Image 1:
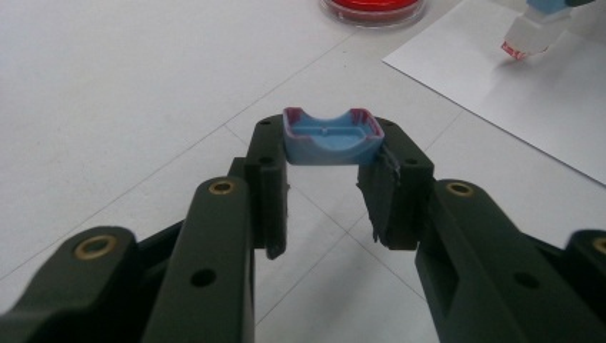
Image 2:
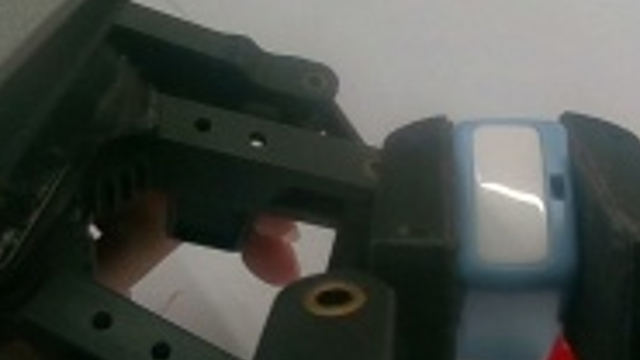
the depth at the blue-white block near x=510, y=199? It's 8.7 cm away.
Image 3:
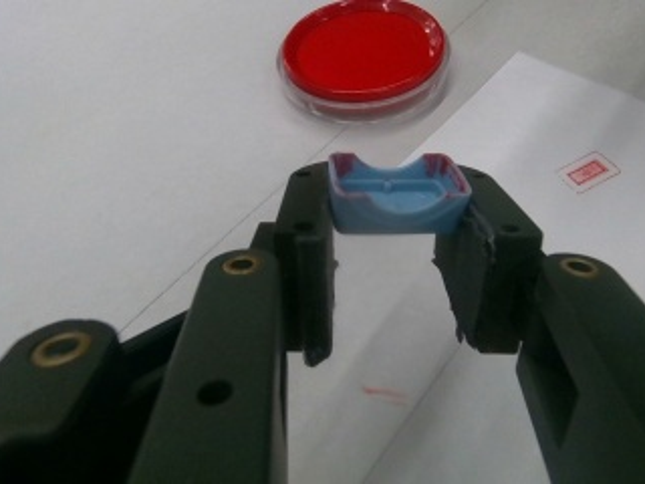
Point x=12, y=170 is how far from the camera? Roughly 20.8 cm from the viewpoint.
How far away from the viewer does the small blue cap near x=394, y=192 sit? About 7.7 cm from the camera.
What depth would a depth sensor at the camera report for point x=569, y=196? Somewhere near 15.6 cm.
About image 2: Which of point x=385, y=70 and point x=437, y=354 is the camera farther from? I'd go with point x=385, y=70.
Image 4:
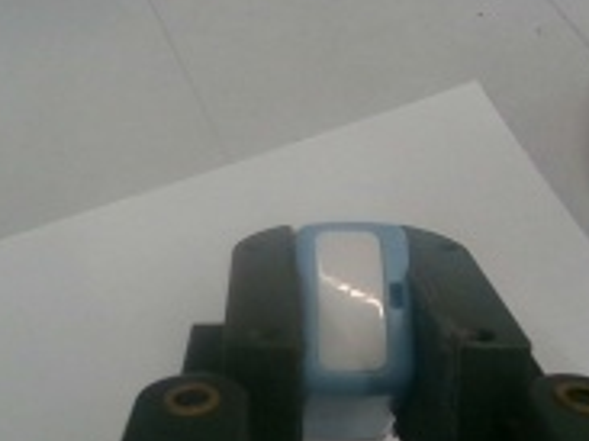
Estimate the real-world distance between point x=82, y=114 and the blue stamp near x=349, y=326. Just about 10.2 cm.
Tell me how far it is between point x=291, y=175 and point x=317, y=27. Approximately 4.4 cm.
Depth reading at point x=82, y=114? I'd say 16.3 cm.
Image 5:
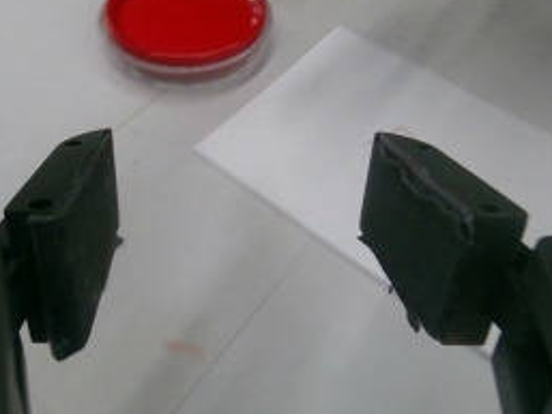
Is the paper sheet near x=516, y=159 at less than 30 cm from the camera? yes
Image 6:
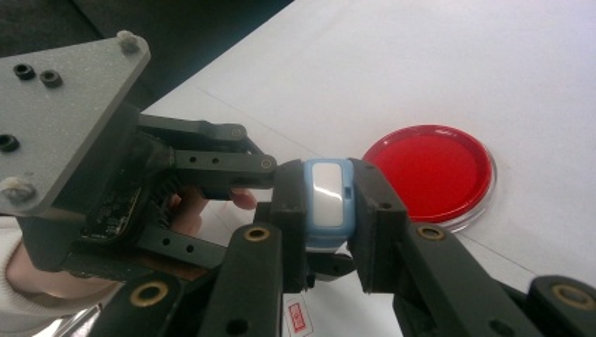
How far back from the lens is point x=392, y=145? The depth is 20.9 cm.
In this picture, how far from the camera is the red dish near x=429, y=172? Close to 18.4 cm.
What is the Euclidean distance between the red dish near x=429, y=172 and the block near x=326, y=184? Straight line: 11.8 cm.
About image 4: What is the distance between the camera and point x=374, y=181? That's 15.3 cm.
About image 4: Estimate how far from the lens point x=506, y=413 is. Around 7.4 cm.
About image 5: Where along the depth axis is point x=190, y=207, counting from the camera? 17.1 cm.
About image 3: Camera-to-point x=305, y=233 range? 7.5 cm from the camera.
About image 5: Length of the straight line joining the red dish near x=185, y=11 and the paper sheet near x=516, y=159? Around 15.6 cm, point to point.
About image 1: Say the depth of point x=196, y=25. 23.1 cm or so.
